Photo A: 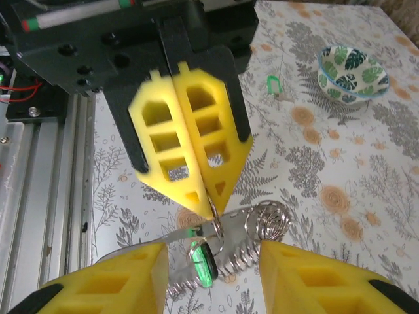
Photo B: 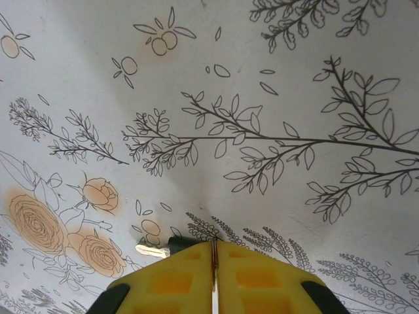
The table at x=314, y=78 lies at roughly 65 millimeters from the camera.
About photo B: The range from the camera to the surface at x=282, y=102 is 70 millimeters.
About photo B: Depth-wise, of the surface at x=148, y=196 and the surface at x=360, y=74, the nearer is the surface at x=360, y=74.
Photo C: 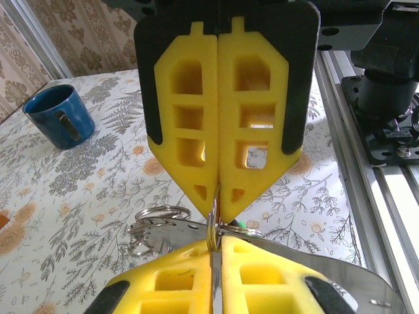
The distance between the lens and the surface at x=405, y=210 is 264 millimeters.
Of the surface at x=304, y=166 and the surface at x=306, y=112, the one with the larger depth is the surface at x=304, y=166.
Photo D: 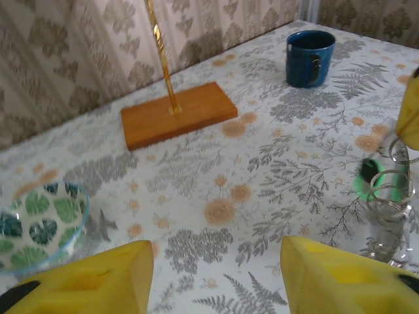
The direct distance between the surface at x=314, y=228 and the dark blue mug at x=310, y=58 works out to 313 millimeters.
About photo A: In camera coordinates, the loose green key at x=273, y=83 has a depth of 450 millimeters.
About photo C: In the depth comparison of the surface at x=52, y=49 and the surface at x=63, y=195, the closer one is the surface at x=63, y=195.
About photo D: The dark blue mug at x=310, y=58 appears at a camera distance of 463 millimeters.
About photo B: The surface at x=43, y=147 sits 110 millimeters from the camera.
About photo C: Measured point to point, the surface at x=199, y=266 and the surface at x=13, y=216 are 421 millimeters apart.
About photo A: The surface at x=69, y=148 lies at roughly 329 millimeters from the camera.
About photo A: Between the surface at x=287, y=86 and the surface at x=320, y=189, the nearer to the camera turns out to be the surface at x=320, y=189.
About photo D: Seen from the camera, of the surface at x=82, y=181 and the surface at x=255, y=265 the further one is the surface at x=82, y=181.
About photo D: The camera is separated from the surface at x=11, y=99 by 484 millimeters.
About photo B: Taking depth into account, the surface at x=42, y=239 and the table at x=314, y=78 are 156 millimeters apart.
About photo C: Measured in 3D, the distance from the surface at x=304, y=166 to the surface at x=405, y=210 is 115 millimeters.
